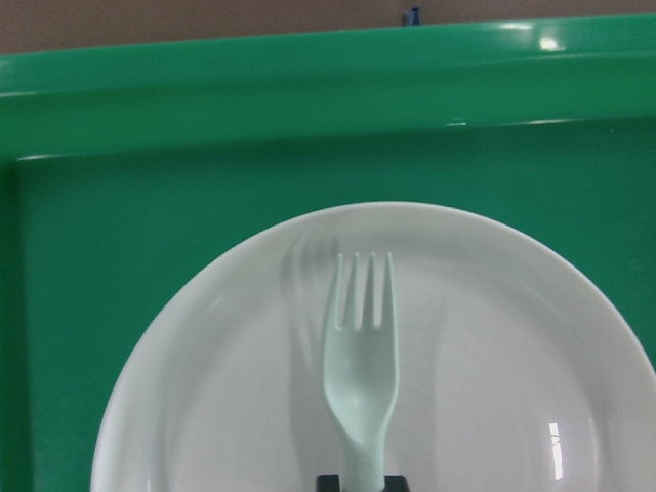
Input: If I'm looking through this camera, how far away is the surface at 590,395 in cm?
Output: Roughly 16.9 centimetres
Input: What's the range from the camera to the surface at 446,325 in cm?
Output: Roughly 17.1 centimetres
Input: how far away is the surface at 611,130 from the camera in this shot
(in cm)
Output: Roughly 18.2 centimetres
Input: Could you estimate how far the surface at 333,443 is from the camera in cm?
Output: Roughly 16.2 centimetres
Input: Kindly provide the distance between the surface at 611,130 and the surface at 315,237. (in cm)
Output: Roughly 12.2 centimetres
Input: Can you tell if the surface at 507,101 is more than 7.3 centimetres away from the camera? Reply YES or NO.
Output: YES
Input: Could you work out the distance between the surface at 507,101 and the surface at 333,443 in cm?
Output: Roughly 13.4 centimetres
